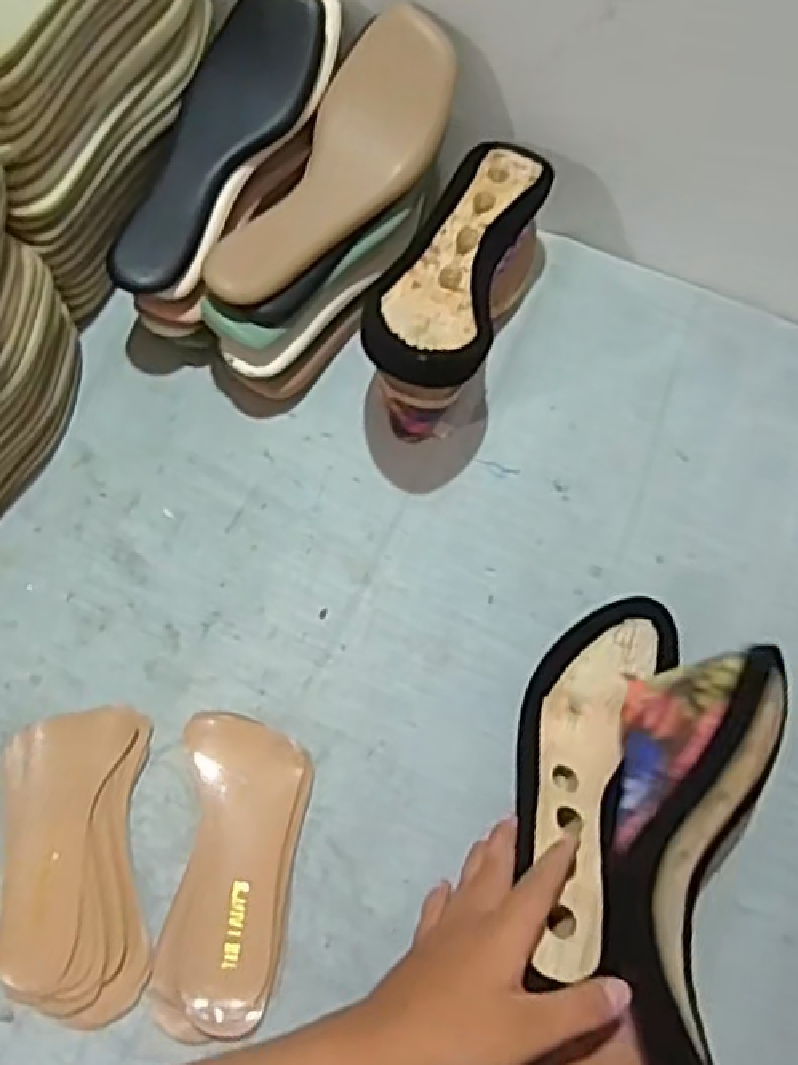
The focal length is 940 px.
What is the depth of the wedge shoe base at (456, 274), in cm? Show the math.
Endpoints: (549, 162), (383, 401)
Real size: about 20.5 cm
Size in pixels = sqrt((549 - 383)^2 + (401 - 162)^2) = 291 px
Distance from the camera = focal length * real size / size in pixels = 940 * 20.5 / 291 = 66.2 cm
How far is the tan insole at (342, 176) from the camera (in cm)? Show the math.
Endpoints: (432, 15), (230, 307)
Real size: about 24.2 cm
Size in pixels = sqrt((432 - 230)^2 + (307 - 15)^2) = 355 px
Distance from the camera = focal length * real size / size in pixels = 940 * 24.2 / 355 = 64.1 cm
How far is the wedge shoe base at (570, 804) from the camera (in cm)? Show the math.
Endpoints: (627, 598), (528, 986)
Real size: about 23.0 cm
Size in pixels = sqrt((627 - 528)^2 + (986 - 598)^2) = 400 px
Distance from the camera = focal length * real size / size in pixels = 940 * 23.0 / 400 = 54.0 cm
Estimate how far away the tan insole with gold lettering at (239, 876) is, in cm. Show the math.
Endpoints: (245, 716), (200, 1043)
Real size: about 19.5 cm
Size in pixels = sqrt((245 - 200)^2 + (1043 - 716)^2) = 330 px
Distance from the camera = focal length * real size / size in pixels = 940 * 19.5 / 330 = 55.5 cm
